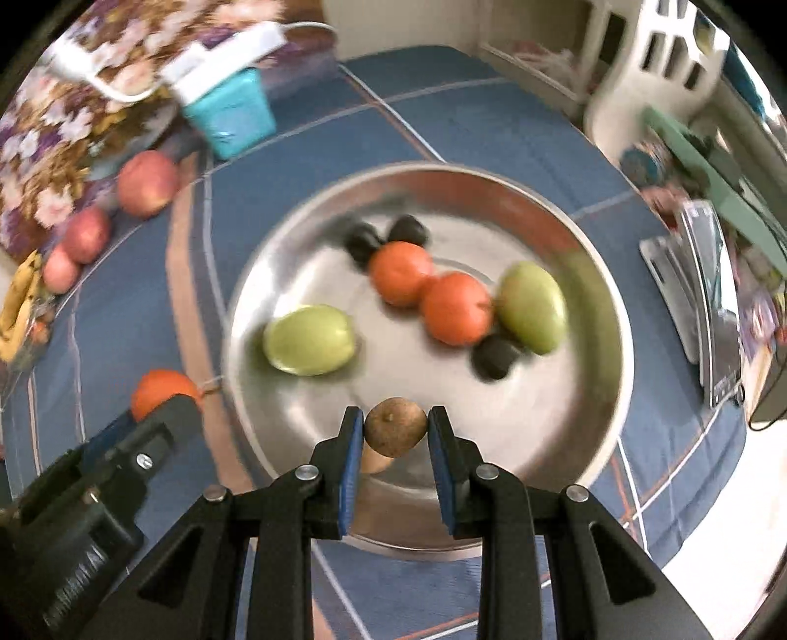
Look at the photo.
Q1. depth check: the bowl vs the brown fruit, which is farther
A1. the bowl

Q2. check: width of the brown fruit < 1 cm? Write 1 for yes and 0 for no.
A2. 0

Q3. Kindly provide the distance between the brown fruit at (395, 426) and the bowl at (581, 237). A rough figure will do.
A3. 16 cm

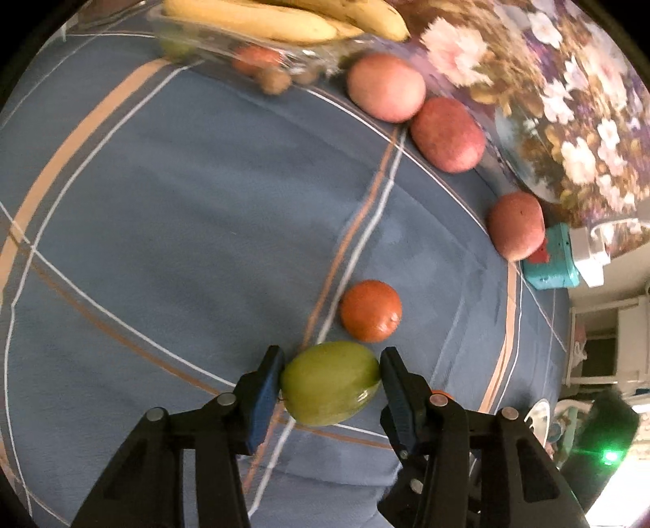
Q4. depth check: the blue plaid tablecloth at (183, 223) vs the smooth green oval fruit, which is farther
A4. the blue plaid tablecloth

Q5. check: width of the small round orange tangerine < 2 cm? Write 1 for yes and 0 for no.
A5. 0

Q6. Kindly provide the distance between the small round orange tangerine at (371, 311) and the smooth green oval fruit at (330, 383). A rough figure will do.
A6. 5 cm

